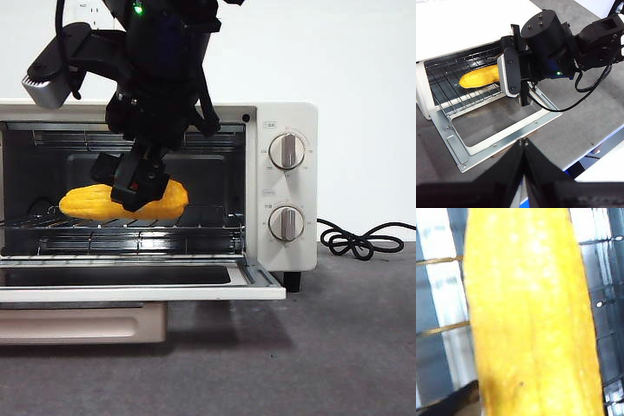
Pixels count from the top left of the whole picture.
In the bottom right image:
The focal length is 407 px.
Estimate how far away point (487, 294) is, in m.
0.131
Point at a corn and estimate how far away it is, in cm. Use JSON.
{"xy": [534, 351], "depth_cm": 12.7}
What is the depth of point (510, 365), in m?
0.128
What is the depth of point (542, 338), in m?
0.128
